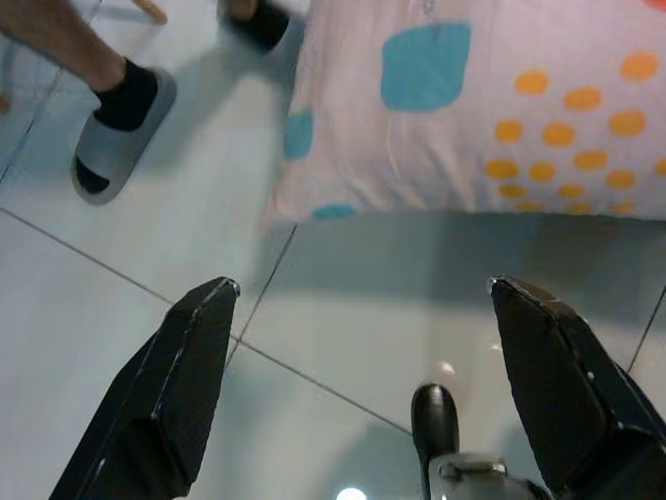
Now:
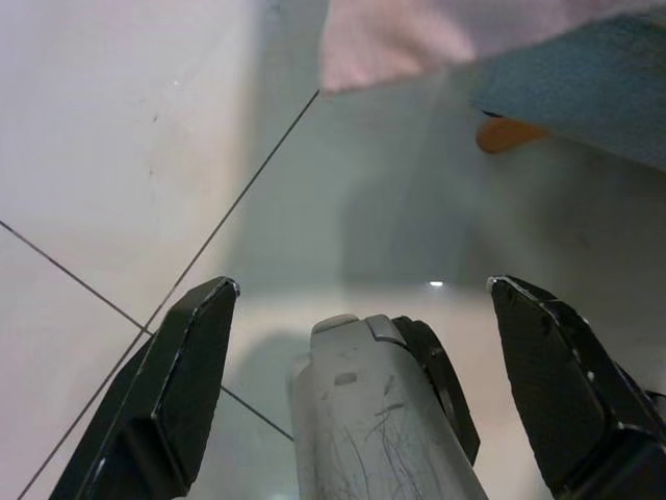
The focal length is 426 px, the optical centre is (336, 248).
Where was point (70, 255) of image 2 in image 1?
hidden
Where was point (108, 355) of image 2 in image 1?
hidden
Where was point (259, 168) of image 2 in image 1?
[293, 233]
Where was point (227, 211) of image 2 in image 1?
[276, 267]
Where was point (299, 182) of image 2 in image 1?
[321, 239]
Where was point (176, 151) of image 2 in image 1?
[235, 230]
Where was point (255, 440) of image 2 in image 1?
[319, 418]
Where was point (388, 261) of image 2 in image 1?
[391, 285]
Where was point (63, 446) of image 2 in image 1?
hidden
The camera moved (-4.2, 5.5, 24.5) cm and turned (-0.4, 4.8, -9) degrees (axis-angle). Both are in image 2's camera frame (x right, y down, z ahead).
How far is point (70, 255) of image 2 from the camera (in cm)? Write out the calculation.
Same point in image 1: hidden, so can't triangulate
Depth by eye ≈ 56.6 cm
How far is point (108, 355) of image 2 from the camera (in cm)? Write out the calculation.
Same point in image 1: hidden, so can't triangulate
Depth by eye ≈ 53.9 cm
